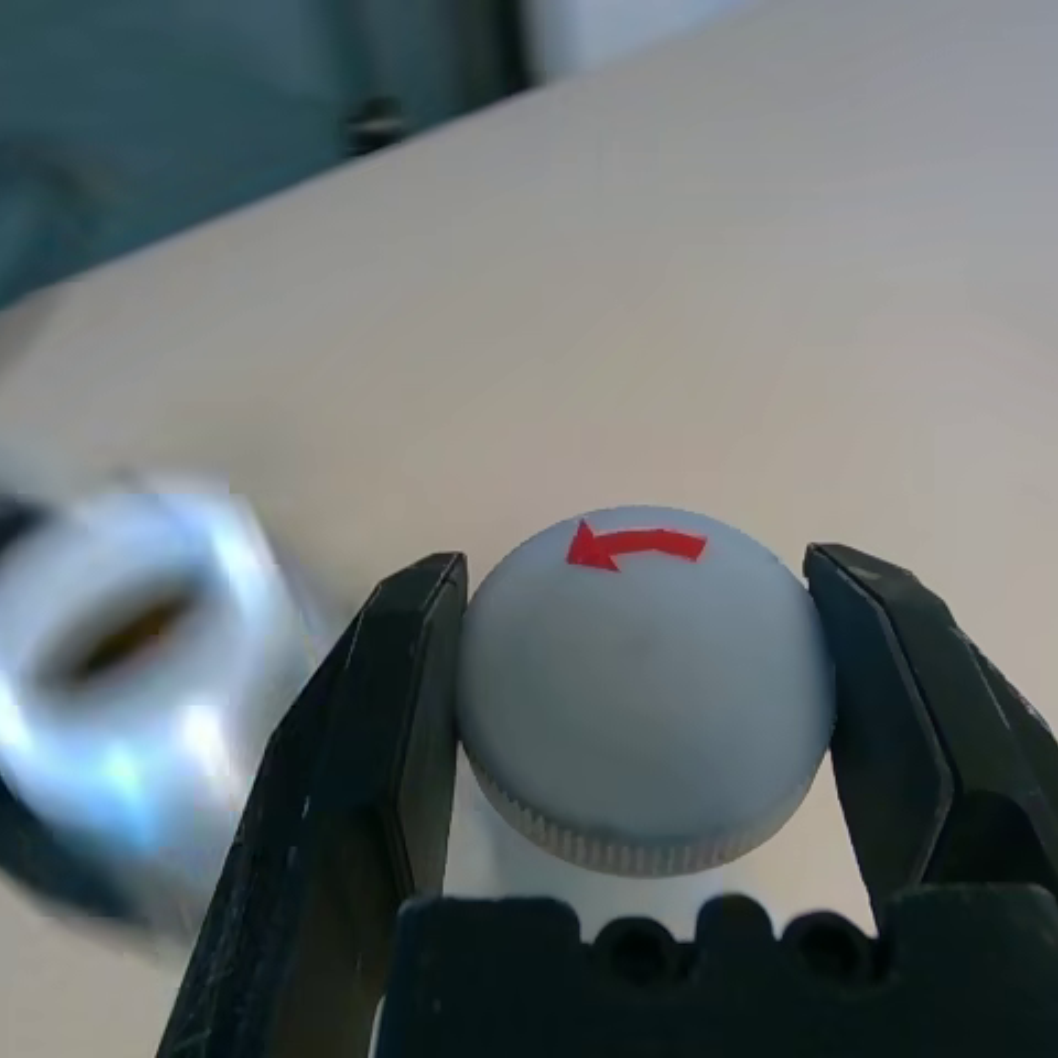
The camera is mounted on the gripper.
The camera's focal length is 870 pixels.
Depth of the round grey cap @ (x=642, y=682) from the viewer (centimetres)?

~10.6 cm

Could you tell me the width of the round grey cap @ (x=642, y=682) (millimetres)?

~48 mm

